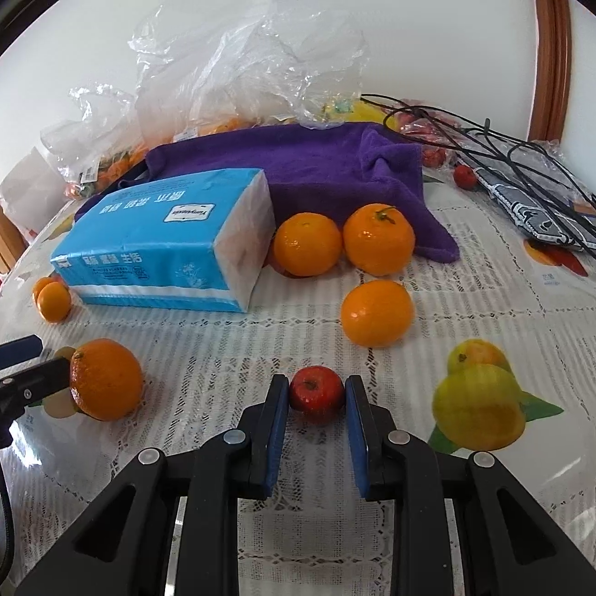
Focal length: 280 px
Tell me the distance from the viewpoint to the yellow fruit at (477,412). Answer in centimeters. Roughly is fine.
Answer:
It's roughly 11 centimeters from the lens.
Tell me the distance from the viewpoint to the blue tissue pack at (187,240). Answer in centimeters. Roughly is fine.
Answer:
It's roughly 12 centimeters from the lens.
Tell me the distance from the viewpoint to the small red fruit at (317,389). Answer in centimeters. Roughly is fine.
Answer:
It's roughly 11 centimeters from the lens.
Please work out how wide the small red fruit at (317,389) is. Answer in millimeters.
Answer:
Approximately 23 millimeters.
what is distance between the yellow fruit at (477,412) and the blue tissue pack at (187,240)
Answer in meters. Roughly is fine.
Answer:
About 0.16 meters.
